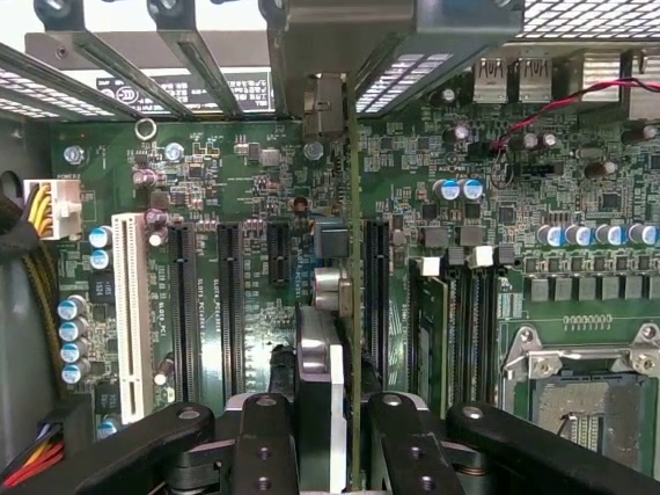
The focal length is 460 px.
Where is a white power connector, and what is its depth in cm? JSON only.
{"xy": [65, 193], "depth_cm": 17.6}
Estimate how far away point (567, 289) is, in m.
0.19
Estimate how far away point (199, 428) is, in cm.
9.4
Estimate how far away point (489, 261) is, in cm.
17.9
